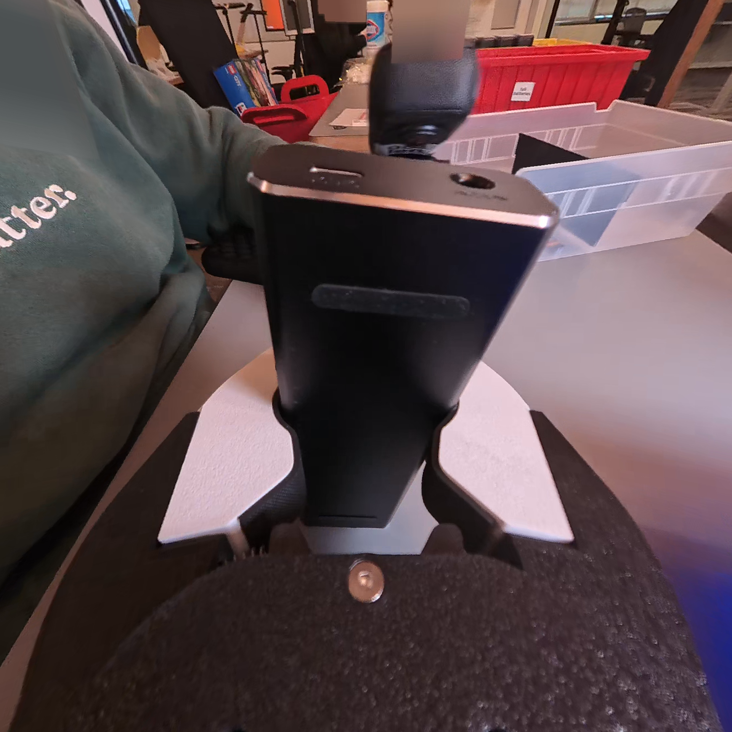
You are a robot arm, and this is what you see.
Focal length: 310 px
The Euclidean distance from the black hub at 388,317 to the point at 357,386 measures 2.3 centimeters.
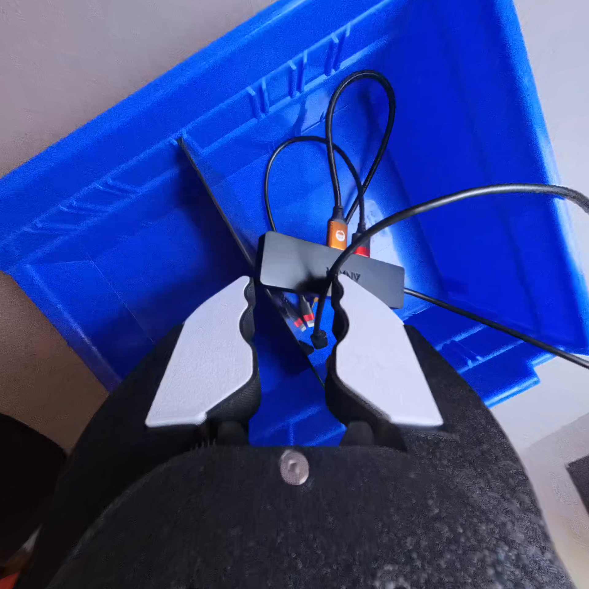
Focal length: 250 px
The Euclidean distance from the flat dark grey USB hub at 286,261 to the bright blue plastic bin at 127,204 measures 11.2 centimeters.
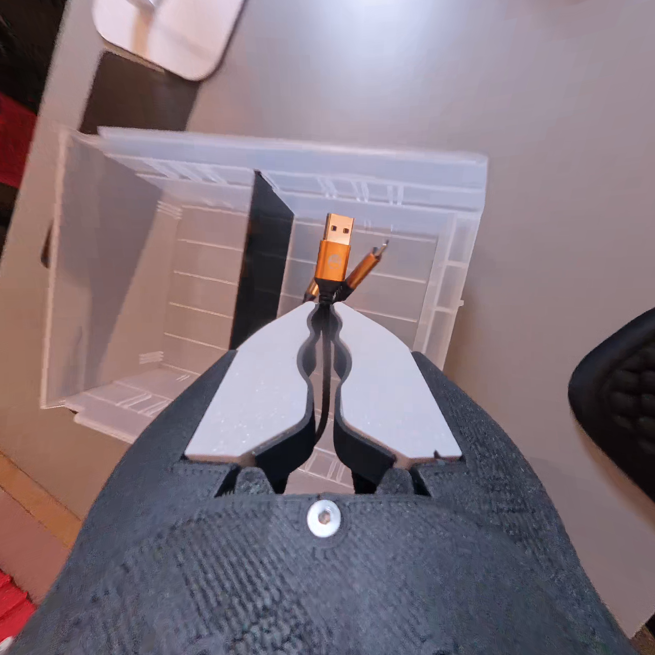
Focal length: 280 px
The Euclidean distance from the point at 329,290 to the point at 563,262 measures 20.3 centimeters.
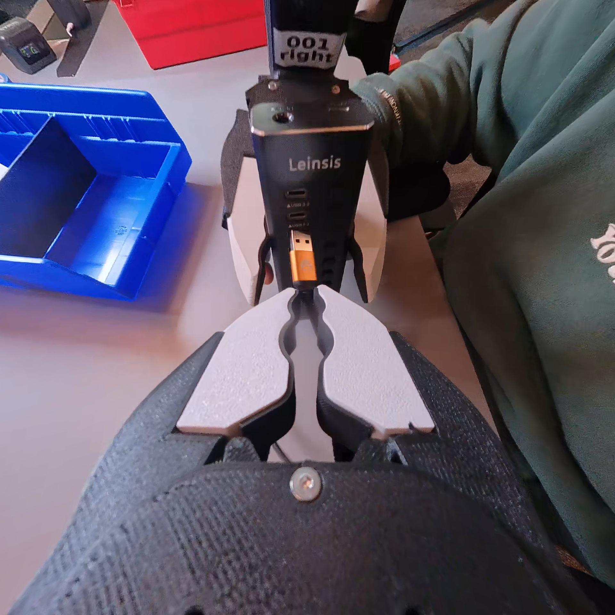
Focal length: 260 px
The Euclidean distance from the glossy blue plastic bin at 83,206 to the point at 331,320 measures 42.0 centimeters.
